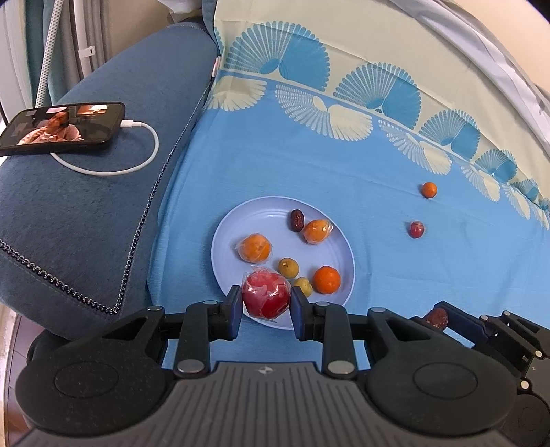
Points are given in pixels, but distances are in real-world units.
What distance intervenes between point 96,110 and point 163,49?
25.2cm

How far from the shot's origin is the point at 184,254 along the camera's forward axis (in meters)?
0.318

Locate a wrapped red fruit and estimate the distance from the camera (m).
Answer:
(265, 297), 0.136 m

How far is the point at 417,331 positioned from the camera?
74 millimetres

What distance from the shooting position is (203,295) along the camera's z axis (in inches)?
11.67

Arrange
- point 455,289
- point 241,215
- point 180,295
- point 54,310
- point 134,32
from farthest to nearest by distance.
point 134,32 → point 455,289 → point 241,215 → point 180,295 → point 54,310

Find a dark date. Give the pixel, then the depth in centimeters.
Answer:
(296, 220), 37.0 centimeters

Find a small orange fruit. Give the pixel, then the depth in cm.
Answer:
(429, 190), 48.4 cm

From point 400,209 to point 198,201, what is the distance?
0.380 metres

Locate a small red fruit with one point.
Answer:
(416, 229)

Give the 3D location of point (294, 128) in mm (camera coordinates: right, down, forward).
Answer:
(59, -225, 531)

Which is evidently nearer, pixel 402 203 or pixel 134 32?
pixel 402 203

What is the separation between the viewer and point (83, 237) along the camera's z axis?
0.183 metres

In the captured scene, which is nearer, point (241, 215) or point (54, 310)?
point (54, 310)

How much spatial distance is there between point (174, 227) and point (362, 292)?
27.9cm

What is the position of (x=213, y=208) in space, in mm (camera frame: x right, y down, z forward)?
(-79, -31, 370)

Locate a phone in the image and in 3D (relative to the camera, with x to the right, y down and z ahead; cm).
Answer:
[62,128], at (-21.1, -10.5, 18.3)

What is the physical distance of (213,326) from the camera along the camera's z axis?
0.322 ft

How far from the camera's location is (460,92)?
51.4cm

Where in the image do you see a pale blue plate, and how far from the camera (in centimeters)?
(240, 220), 35.5 centimeters

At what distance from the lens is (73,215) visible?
177mm

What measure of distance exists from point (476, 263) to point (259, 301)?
1.847 ft

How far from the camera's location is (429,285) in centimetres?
37.6
